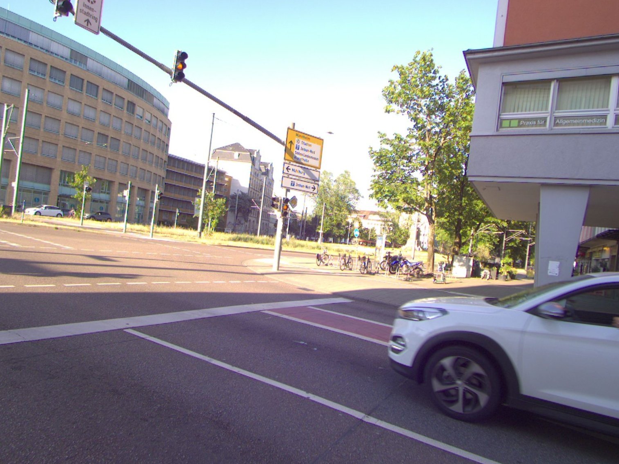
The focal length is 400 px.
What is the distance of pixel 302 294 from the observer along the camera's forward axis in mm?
11735

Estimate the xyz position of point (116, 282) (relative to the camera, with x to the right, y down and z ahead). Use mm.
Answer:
(-4341, 1090, 8897)

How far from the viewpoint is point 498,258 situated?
3932 centimetres

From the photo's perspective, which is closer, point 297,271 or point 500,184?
point 500,184

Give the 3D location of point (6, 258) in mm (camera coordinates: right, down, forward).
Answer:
(-7717, 655, 9984)

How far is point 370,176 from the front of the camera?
93.3 feet

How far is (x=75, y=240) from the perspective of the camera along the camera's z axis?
17.8 m

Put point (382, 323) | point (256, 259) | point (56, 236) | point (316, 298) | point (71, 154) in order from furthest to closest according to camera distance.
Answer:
1. point (71, 154)
2. point (256, 259)
3. point (56, 236)
4. point (316, 298)
5. point (382, 323)

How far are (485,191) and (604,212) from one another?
5.85 metres

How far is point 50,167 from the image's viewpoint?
58.3 metres

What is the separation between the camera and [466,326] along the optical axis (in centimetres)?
407

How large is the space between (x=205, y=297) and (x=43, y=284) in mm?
3072

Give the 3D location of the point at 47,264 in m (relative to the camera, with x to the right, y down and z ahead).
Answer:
(-6.68, 0.79, 10.03)

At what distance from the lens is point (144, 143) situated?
7611 cm

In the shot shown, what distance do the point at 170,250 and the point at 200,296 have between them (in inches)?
484

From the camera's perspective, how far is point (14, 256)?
1045 centimetres

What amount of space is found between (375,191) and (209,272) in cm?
1454

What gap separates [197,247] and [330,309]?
17.7 metres

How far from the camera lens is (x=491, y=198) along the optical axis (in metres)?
17.0

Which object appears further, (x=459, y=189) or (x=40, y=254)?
(x=459, y=189)

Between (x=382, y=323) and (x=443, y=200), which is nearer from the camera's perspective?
(x=382, y=323)

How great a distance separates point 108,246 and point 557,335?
57.9 feet

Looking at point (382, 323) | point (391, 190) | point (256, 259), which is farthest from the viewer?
point (391, 190)
